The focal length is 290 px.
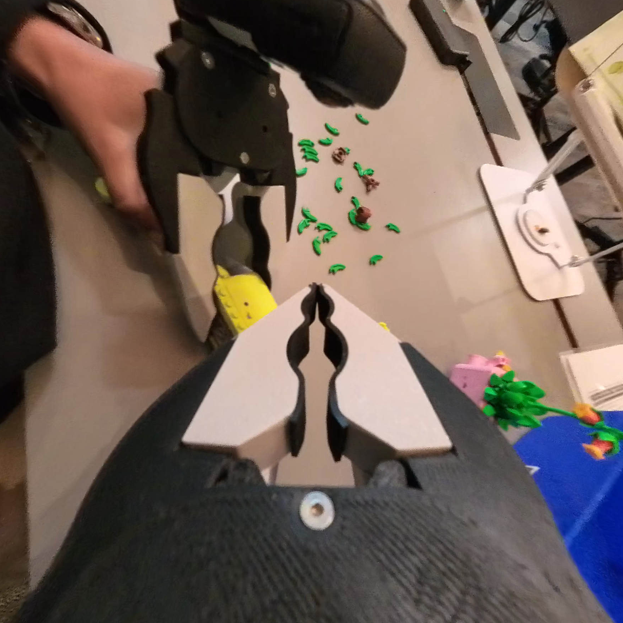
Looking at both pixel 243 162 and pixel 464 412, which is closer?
pixel 464 412

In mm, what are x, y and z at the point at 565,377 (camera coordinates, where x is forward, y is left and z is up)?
(374, -338, -89)

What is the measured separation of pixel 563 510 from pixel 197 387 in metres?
0.248

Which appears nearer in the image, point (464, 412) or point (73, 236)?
point (464, 412)

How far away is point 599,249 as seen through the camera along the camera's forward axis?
1.763 metres

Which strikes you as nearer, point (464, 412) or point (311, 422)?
point (464, 412)

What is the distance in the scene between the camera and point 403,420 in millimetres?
69

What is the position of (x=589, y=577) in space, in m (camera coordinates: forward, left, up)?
(0.289, -0.287, -0.275)

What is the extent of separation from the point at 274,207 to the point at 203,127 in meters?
0.063

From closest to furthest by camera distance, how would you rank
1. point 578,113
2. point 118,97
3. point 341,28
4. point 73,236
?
point 341,28
point 118,97
point 73,236
point 578,113

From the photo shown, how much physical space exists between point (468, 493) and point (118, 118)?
0.752ft

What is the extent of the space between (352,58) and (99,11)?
30.9 centimetres

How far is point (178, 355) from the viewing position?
0.205 metres

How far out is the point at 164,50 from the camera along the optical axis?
4.96 inches

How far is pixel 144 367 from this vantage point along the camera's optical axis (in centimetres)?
19.5

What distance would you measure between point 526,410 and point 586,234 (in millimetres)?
2325

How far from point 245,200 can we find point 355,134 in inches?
9.16

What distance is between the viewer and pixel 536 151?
1.776 ft

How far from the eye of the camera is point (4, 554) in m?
0.185

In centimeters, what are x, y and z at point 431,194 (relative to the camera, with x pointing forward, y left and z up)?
(37.3, -15.7, 15.3)

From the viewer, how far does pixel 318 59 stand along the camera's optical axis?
3.90 inches

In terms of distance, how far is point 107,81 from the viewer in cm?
16.2

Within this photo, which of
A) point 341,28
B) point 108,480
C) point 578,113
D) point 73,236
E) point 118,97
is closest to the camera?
point 108,480
